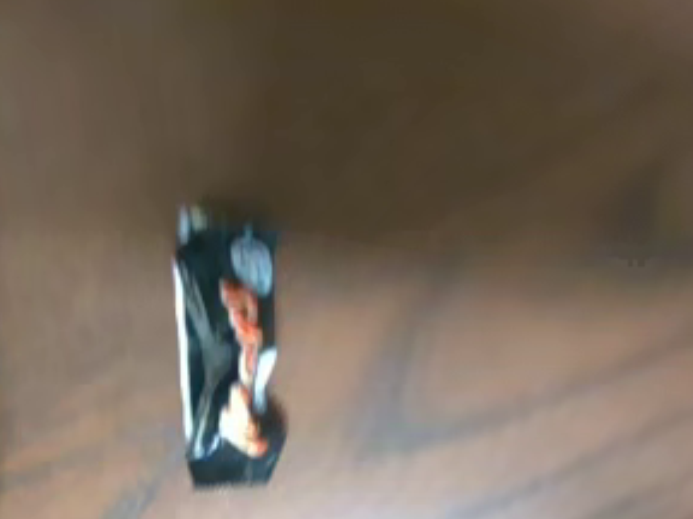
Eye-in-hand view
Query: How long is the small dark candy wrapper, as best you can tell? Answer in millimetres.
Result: 77
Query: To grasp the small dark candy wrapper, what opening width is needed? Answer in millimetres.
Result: 29
